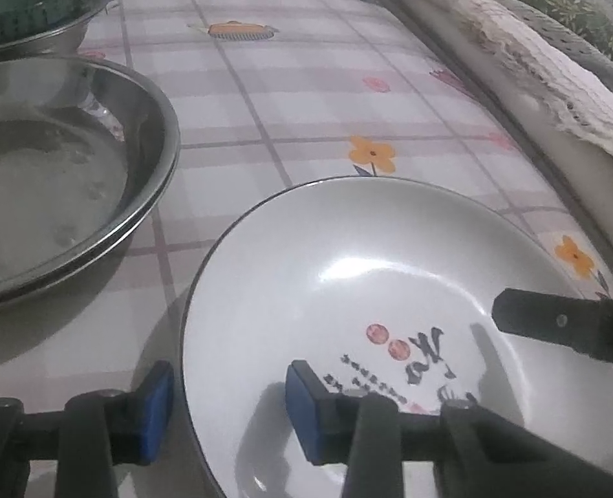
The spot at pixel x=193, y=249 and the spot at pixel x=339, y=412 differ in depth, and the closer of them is the spot at pixel x=339, y=412.
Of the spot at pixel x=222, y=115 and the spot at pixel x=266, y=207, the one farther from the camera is the spot at pixel x=222, y=115.
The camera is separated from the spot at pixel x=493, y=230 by 22.0 centimeters.
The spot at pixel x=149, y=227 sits 22.2 centimeters from the camera.
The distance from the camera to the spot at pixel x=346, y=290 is 20.8 centimeters.
